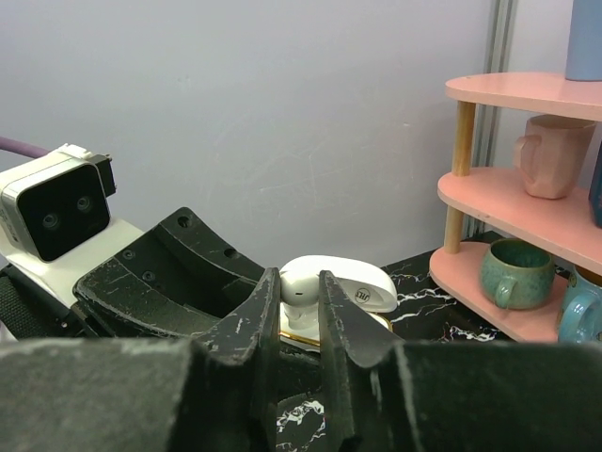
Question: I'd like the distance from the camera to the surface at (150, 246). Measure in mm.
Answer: 197 millimeters

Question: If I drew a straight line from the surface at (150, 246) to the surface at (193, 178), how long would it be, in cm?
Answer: 42.9 centimeters

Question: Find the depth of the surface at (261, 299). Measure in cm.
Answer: 10.9 centimeters

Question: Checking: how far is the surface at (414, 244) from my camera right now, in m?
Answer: 0.843 meters

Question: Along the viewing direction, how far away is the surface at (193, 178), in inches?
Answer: 23.8 inches

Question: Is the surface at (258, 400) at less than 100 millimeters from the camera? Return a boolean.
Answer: true

